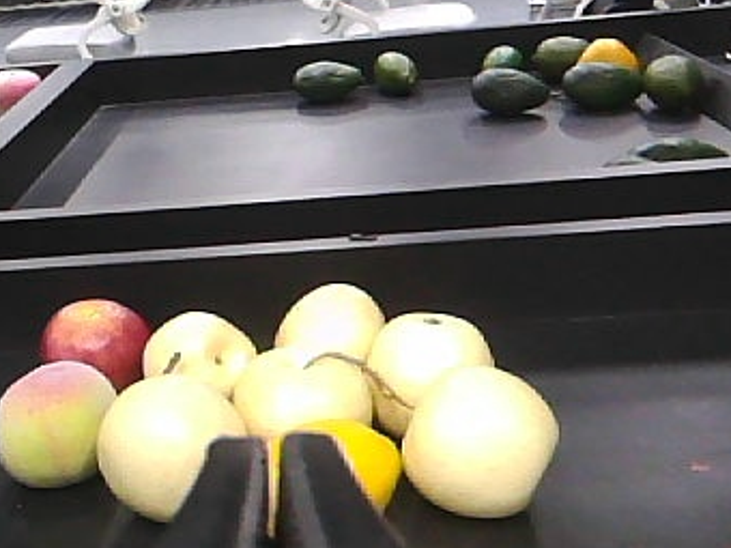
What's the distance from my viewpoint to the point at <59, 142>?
~132.8 centimeters
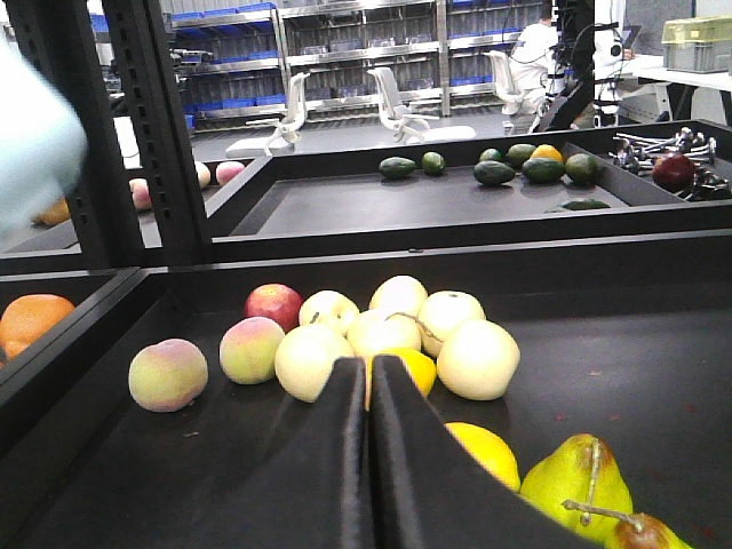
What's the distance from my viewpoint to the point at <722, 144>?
~135.3 centimeters
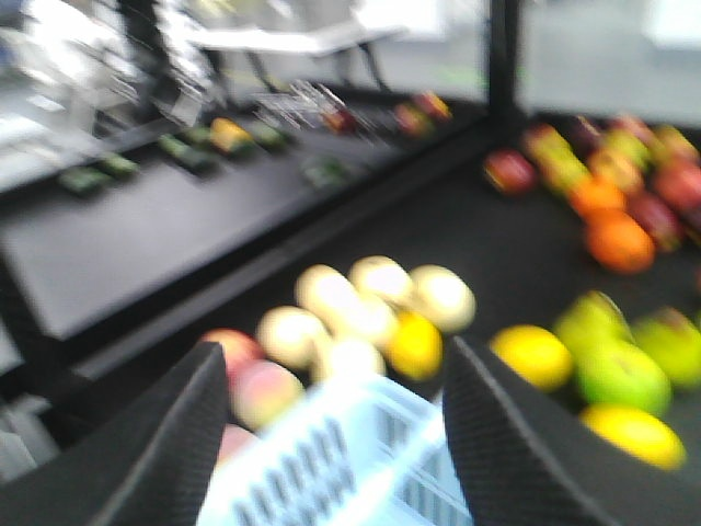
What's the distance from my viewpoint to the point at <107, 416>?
~69.3 centimeters
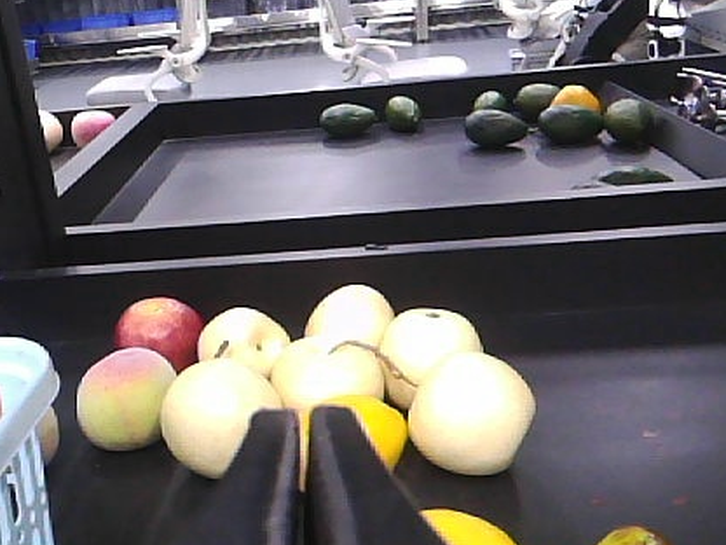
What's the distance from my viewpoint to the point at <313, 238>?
~90.2 centimeters
